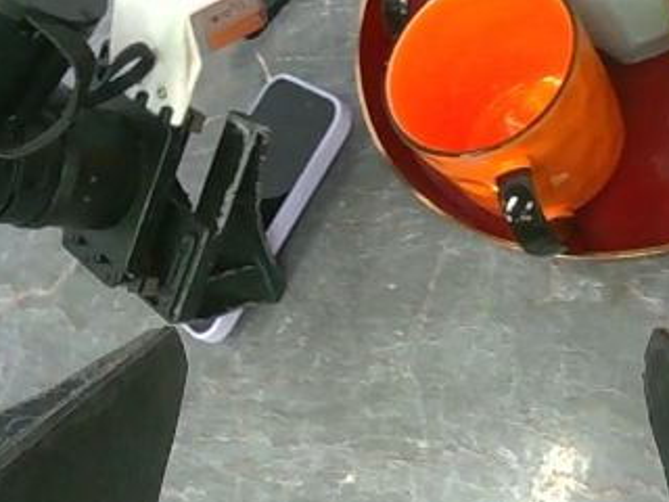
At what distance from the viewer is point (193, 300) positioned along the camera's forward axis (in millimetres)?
389

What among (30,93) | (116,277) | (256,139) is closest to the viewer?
(30,93)

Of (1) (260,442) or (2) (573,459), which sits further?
(1) (260,442)

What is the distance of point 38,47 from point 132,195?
3.91 inches

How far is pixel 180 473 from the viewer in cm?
45.3

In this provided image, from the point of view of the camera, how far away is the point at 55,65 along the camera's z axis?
30.9 centimetres

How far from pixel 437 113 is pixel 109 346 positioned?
264 millimetres

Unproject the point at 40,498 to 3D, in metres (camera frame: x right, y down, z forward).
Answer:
(-0.034, 0.029, 0.099)

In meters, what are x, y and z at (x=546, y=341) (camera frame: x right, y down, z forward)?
(0.096, 0.041, 0.363)

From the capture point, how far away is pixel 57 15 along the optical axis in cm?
28.4

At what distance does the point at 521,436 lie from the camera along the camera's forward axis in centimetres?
35.5

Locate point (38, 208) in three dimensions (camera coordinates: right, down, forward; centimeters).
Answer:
(-12.5, -1.8, 36.2)

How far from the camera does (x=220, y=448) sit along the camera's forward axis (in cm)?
44.4

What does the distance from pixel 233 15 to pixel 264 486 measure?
230 millimetres

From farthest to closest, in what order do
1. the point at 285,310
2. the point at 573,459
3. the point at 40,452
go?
the point at 285,310 > the point at 573,459 > the point at 40,452

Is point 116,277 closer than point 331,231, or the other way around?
point 116,277

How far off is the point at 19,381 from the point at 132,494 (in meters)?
0.461

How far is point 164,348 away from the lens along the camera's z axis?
0.143m

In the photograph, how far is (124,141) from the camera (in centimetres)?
37.2

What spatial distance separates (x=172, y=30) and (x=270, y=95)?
155 millimetres

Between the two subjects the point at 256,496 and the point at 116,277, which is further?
the point at 256,496

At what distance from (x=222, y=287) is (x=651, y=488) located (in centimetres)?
22.2

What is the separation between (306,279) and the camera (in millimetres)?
452
